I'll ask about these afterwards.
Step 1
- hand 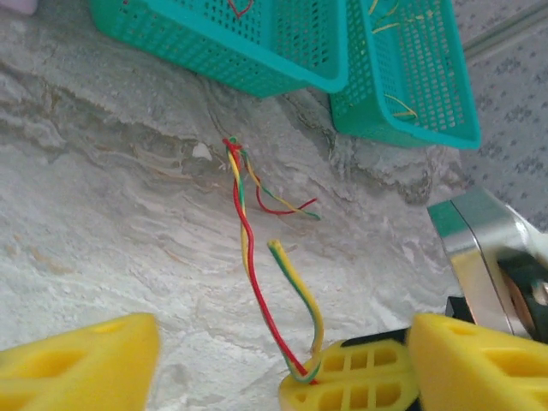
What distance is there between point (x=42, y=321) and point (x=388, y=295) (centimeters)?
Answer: 41.0 centimeters.
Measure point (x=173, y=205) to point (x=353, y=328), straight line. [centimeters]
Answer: 27.4 centimeters.
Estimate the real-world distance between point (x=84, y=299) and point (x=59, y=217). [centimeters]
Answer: 6.7 centimeters.
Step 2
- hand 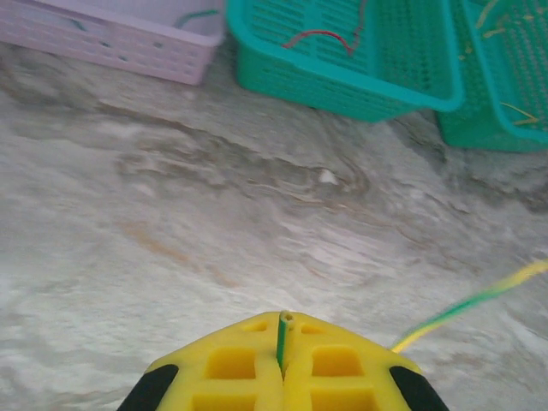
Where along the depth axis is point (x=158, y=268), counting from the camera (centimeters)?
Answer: 29.9 centimeters.
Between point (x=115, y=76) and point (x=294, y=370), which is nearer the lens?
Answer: Point (x=294, y=370).
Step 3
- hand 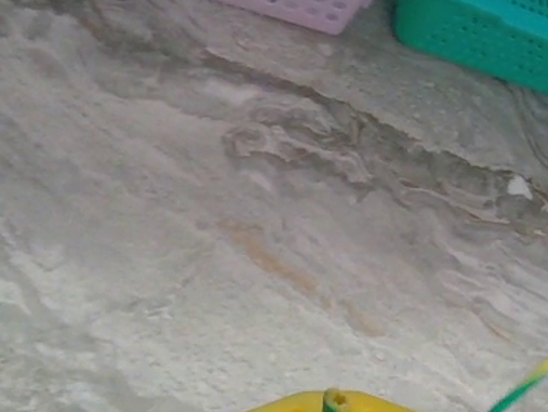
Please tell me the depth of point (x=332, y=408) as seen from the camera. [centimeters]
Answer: 7.9 centimeters.
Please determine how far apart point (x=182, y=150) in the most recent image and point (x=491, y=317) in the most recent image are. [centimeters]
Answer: 23.6 centimeters.
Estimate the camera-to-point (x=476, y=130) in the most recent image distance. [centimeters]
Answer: 43.2 centimeters.
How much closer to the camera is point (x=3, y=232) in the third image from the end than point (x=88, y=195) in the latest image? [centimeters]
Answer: 10.8 centimeters.
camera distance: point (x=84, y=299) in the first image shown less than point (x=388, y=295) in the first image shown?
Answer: Yes.
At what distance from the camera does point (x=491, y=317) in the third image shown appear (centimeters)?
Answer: 39.1 centimeters.
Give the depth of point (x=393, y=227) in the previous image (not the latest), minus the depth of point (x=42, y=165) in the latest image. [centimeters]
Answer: 6.1 centimeters.
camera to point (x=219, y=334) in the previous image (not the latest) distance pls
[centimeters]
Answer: 7.6 centimeters.
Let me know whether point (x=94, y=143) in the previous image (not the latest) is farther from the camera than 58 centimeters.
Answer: No.
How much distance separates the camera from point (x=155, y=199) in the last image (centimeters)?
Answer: 35.9 centimeters.
